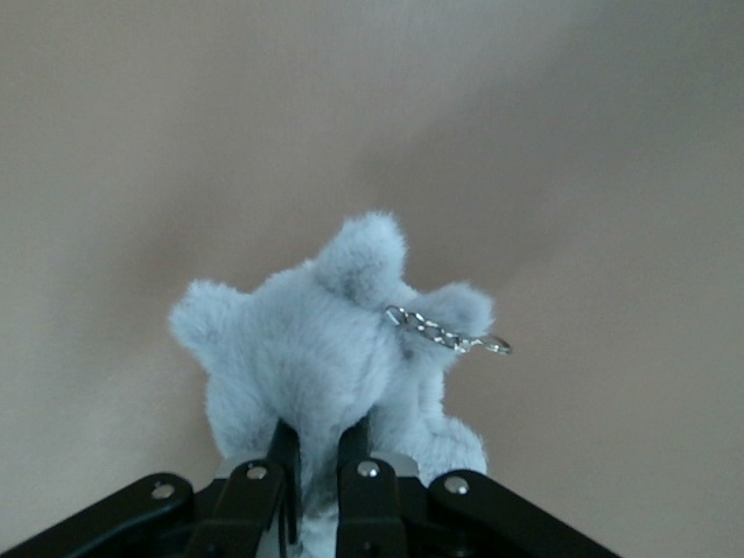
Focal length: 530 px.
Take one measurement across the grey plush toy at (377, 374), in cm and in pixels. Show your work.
True span ≈ 8.6 cm
Endpoints: (216, 439), (487, 331)
Span in the image = √((487 - 216)² + (439 - 331)²) = 292 px
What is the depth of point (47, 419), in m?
0.321
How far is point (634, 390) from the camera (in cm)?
30.9
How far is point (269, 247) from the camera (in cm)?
29.9
